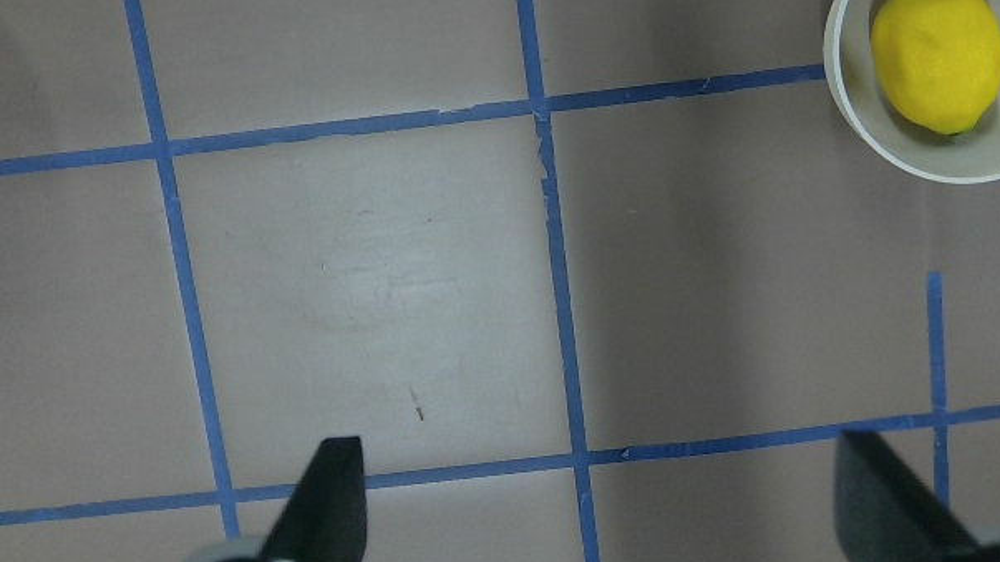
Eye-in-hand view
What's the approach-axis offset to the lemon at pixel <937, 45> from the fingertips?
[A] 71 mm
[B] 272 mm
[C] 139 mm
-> B
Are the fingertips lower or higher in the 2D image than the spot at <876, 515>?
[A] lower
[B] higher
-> B
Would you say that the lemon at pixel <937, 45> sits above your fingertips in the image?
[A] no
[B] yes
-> B
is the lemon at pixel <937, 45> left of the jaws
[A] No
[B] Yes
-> A
